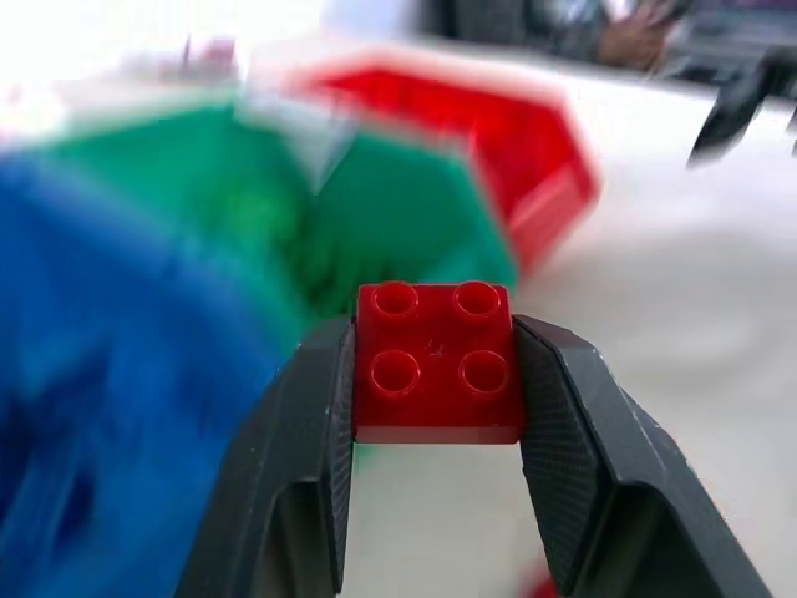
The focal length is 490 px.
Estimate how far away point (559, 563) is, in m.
0.071
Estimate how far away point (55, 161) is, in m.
0.179
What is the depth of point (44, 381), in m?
0.170
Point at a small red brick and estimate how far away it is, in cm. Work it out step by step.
Position in the image: (436, 360)
Edge pixels: (438, 284), (438, 442)
Size in the image = 442 - 284 = 158 px
Real size ≈ 3.3 cm
Depth = focal length * real size / size in the image = 490 * 3.3 / 158 = 10.2 cm
